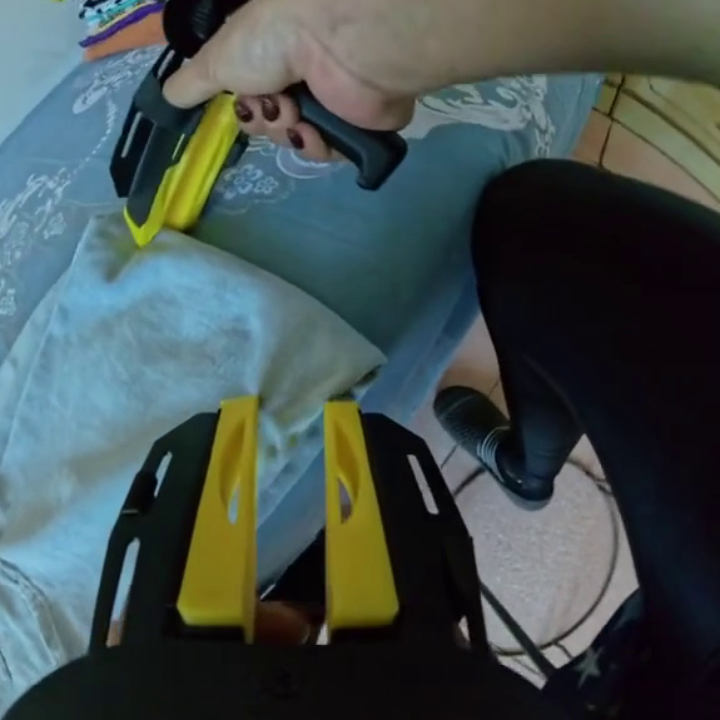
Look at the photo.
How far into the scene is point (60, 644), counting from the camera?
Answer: Point (60, 644) has a depth from the camera of 24.9 cm.
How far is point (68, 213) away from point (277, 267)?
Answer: From point (68, 213) to point (277, 267) it is 56.8 cm.
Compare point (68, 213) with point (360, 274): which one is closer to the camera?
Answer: Comparing how far point (68, 213) and point (360, 274) are from the camera, the nearer is point (360, 274).
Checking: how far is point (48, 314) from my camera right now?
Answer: The z-distance from the camera to point (48, 314) is 43.0 cm.
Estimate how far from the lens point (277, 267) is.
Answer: The depth at point (277, 267) is 42.3 cm.
